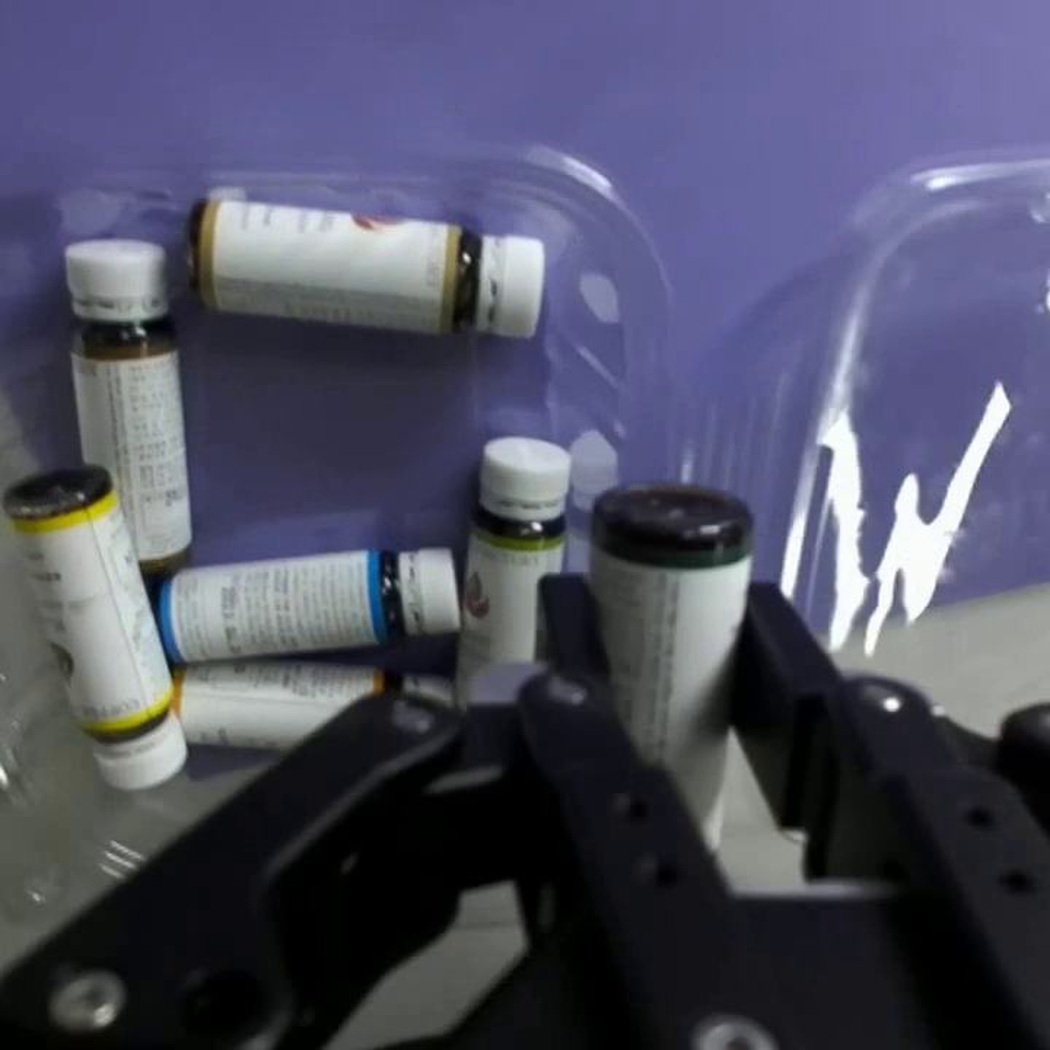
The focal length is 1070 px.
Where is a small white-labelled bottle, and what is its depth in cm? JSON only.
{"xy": [353, 600], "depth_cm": 26.7}
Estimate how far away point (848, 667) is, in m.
0.30
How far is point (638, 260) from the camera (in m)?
0.25
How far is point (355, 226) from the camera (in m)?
0.23
